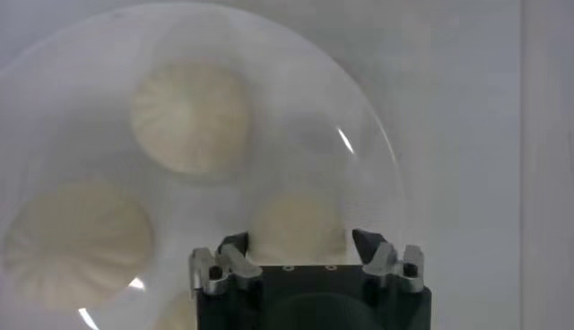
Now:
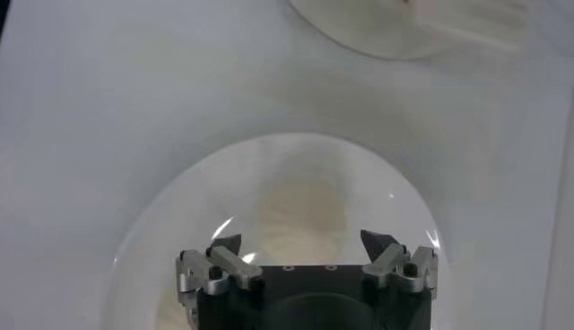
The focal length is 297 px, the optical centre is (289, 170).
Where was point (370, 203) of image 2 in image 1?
[283, 91]
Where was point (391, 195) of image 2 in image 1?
[307, 77]
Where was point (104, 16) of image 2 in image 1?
out of view
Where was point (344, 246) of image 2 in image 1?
[261, 149]
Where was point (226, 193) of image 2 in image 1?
[86, 95]
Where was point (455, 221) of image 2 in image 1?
[400, 109]
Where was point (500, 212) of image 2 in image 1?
[454, 95]
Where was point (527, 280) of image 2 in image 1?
[498, 171]
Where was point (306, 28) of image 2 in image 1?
out of view
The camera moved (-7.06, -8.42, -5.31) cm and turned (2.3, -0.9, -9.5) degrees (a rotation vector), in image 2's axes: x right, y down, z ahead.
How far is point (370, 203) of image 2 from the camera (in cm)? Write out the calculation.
In image 1: (283, 91)
Lens distortion: small
Without the rotation = (283, 91) rotated by (-2.3, 0.9, 9.5) degrees = (300, 104)
Parallax in y = 104 - 203 = -99 px
Pixels from centre = 104 - 170 = -66 px
Depth = (focal length * move down - pixels from centre * move ahead) / parallax = (297 * (-8.42) - (-66) * (-5.31)) / (-99) = (-2500.74 - 350.46) / (-99) = -2851.2 / (-99) = 28.8 cm
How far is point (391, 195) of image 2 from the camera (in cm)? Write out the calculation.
In image 1: (307, 77)
Lens distortion: small
Without the rotation = (307, 77) rotated by (-2.3, 0.9, 9.5) degrees = (325, 94)
Parallax in y = 94 - 195 = -101 px
Pixels from centre = 94 - 170 = -76 px
Depth = (focal length * move down - pixels from centre * move ahead) / parallax = (297 * (-8.42) - (-76) * (-5.31)) / (-101) = (-2500.74 - 403.56) / (-101) = -2904.3 / (-101) = 28.8 cm
